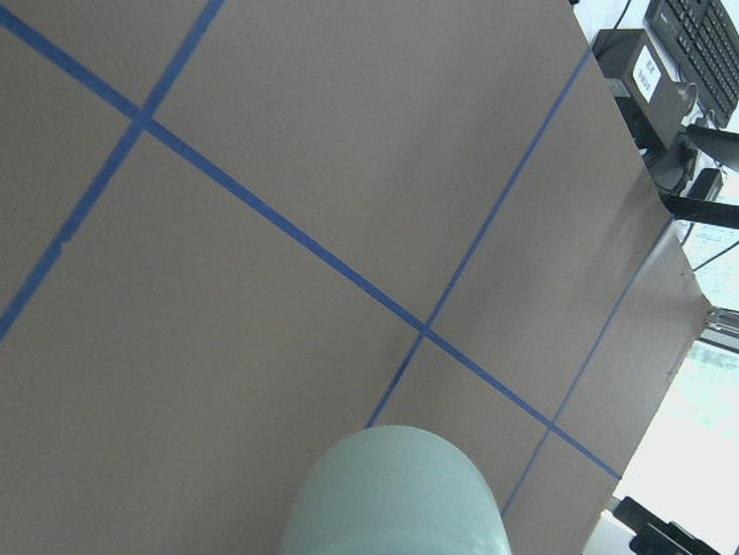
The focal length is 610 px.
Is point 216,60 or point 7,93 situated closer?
point 7,93

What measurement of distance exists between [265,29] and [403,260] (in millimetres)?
275

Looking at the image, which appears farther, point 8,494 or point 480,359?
point 480,359

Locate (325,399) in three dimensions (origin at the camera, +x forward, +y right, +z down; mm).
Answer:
(639, -46, 127)

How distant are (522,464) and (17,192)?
0.84 m

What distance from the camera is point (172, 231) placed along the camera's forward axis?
46.9 cm

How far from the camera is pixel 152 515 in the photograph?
21.16 inches

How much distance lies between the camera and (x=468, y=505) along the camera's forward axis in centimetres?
18.0

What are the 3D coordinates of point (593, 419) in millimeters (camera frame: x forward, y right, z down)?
(1122, 406, 257)

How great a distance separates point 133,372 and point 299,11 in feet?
1.03

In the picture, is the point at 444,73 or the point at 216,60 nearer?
the point at 216,60

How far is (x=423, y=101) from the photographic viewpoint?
0.60 metres

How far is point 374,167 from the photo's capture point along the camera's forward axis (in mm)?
585

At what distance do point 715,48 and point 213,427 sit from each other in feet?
3.86

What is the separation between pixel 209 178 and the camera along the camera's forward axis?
1.561ft

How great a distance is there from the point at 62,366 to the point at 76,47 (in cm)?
22.2

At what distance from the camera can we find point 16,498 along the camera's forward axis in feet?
1.47

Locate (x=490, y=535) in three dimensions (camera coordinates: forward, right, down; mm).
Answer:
(181, 36, 76)

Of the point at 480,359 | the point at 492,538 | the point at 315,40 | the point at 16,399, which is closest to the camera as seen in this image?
the point at 492,538

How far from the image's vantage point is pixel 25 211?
0.40 meters

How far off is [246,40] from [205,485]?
1.287 ft

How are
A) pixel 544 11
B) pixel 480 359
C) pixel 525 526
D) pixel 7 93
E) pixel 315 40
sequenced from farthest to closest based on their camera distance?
pixel 525 526
pixel 480 359
pixel 544 11
pixel 315 40
pixel 7 93

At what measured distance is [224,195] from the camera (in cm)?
48.9
